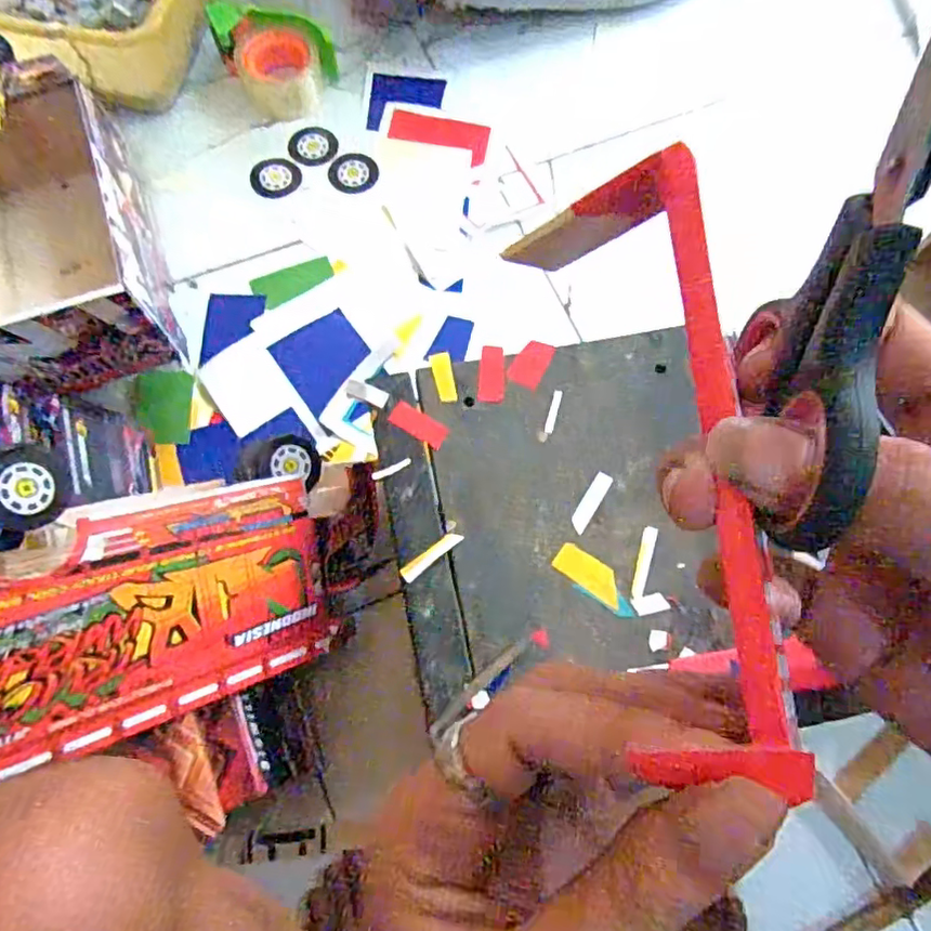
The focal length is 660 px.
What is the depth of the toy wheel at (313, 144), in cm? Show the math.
Endpoints: (287, 146), (338, 146)
True size ≈ 6.0 cm
Size in pixels = 338 - 287 = 51 px
Distance from the camera = focal length * true size / size in pixels = 660 * 6.0 / 51 = 77.6 cm
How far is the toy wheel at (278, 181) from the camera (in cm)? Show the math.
Endpoints: (249, 178), (302, 178)
True size ≈ 6.1 cm
Size in pixels = 302 - 249 = 53 px
Distance from the camera = focal length * true size / size in pixels = 660 * 6.1 / 53 = 76.0 cm
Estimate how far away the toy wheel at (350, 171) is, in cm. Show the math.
Endpoints: (327, 174), (379, 174)
True size ≈ 6.0 cm
Size in pixels = 379 - 327 = 52 px
Distance from the camera = focal length * true size / size in pixels = 660 * 6.0 / 52 = 76.2 cm
